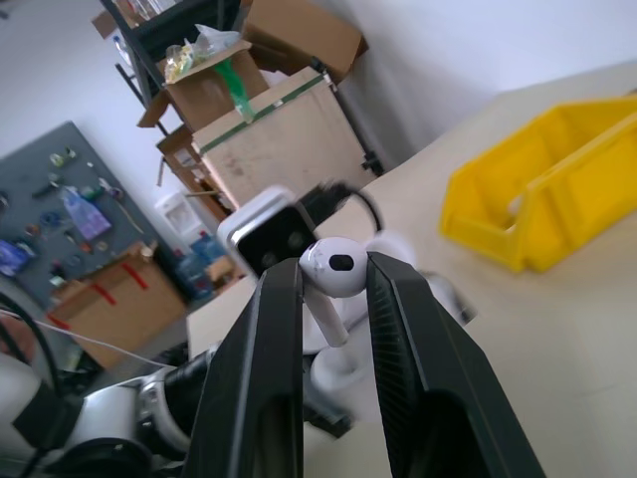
- Determine whether the point at x=118, y=393 or the point at x=328, y=99 is closer to the camera.
- The point at x=118, y=393.
- From this vantage point, how far off is the point at x=241, y=260?
- Approx. 21.3cm.
- Work out how far the point at x=610, y=152 is from the camera's viewpoint.
- Approx. 32.2cm.
- Camera distance of the point at x=307, y=88?
- Approx. 105.5cm.
- So how far away from us is the point at x=253, y=166 in this picture?
- Approx. 104.2cm.
- How far apart, point to point, are the point at x=307, y=88 and the point at x=346, y=293?
- Approx. 104.3cm.
